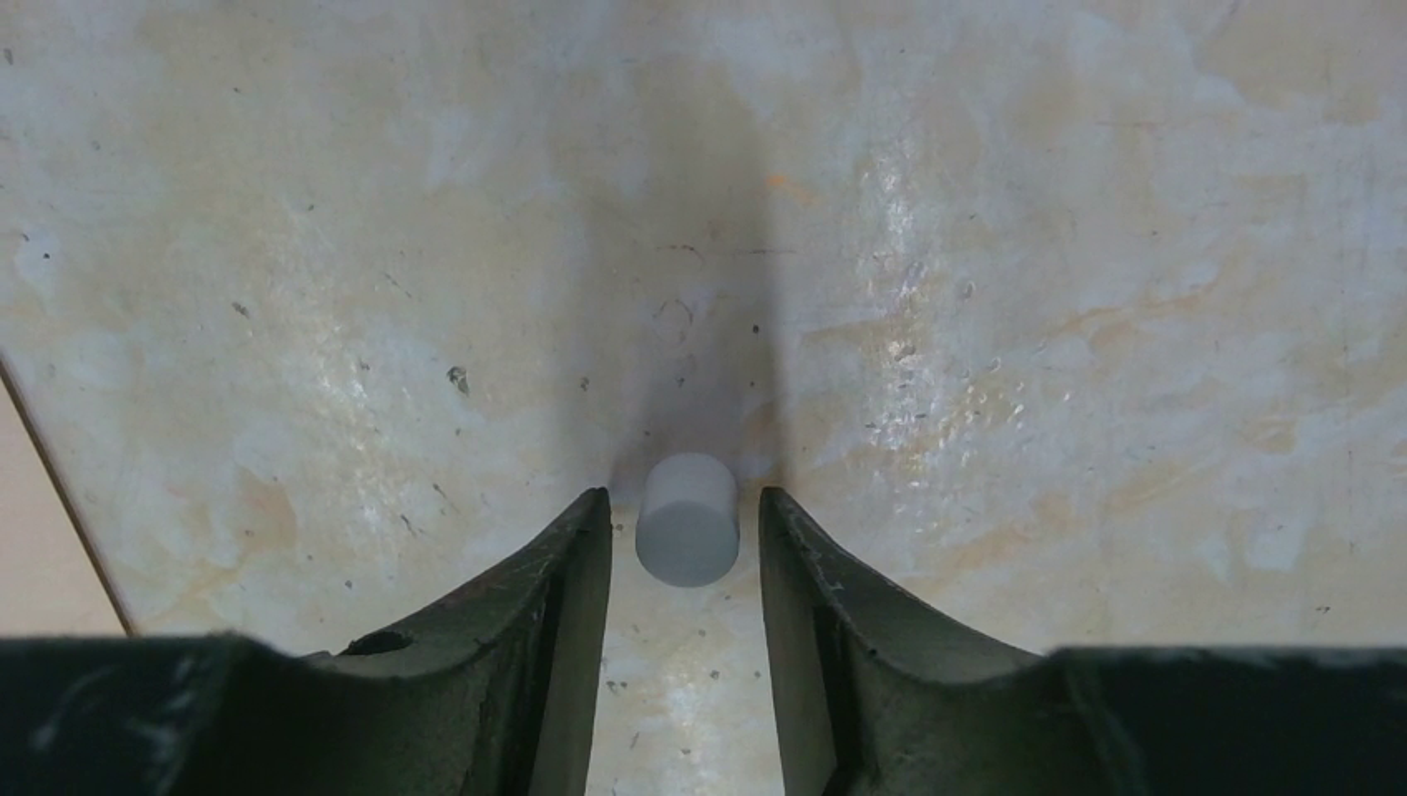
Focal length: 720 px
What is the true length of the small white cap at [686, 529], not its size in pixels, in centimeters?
about 2.7 centimeters
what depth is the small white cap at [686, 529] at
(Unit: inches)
about 5.4 inches
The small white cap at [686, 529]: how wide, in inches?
about 0.7 inches
